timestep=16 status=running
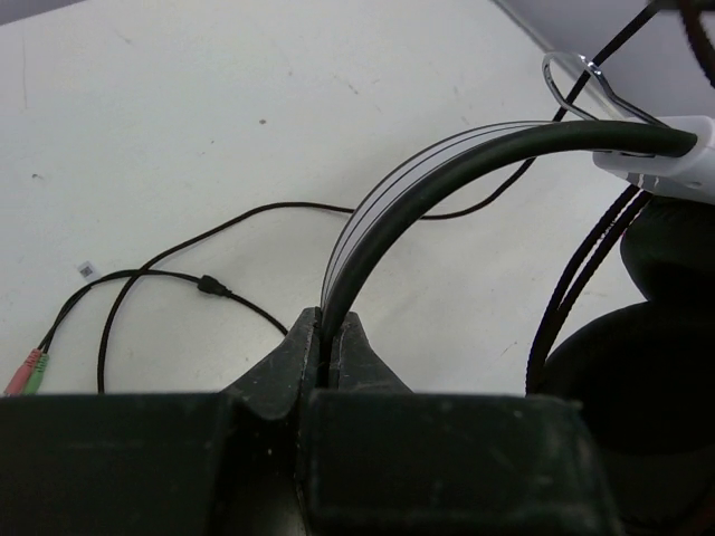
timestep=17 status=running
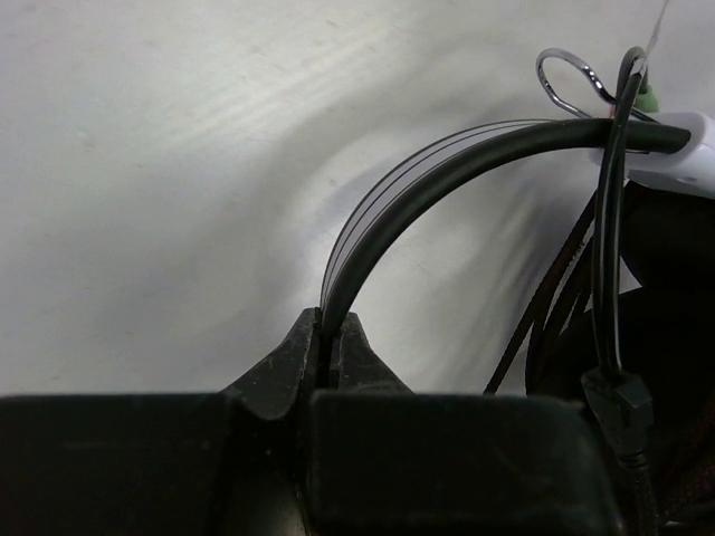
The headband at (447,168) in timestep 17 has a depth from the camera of 10.5 cm.
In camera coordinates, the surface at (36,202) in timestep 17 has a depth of 15.1 cm.
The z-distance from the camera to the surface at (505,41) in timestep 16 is 57.2 cm.
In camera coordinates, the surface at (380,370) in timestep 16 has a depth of 9.2 cm.
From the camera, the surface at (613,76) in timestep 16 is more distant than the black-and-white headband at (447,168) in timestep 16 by 48.6 cm.
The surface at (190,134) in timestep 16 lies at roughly 42.2 cm from the camera.
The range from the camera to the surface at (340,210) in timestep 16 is 42.3 cm.
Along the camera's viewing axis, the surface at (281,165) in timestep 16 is 43.1 cm out.
